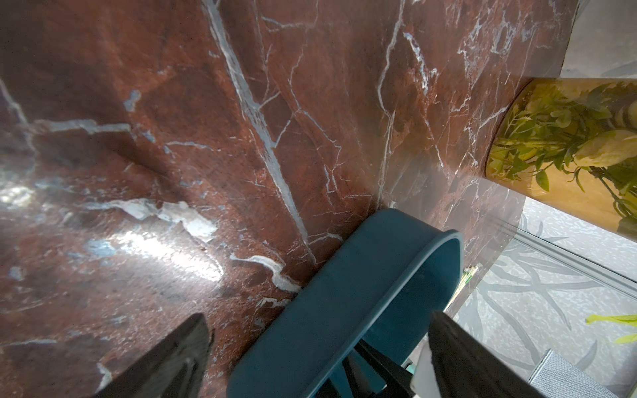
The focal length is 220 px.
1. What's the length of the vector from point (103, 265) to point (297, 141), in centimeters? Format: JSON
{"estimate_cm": 11.1}
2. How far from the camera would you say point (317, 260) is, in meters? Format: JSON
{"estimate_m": 0.195}
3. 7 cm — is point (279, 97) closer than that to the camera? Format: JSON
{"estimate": false}
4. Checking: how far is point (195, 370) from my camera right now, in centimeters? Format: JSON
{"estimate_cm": 8.6}
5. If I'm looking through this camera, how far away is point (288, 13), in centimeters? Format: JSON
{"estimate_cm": 10.5}
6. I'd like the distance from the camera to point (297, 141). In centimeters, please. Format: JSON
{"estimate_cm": 13.5}
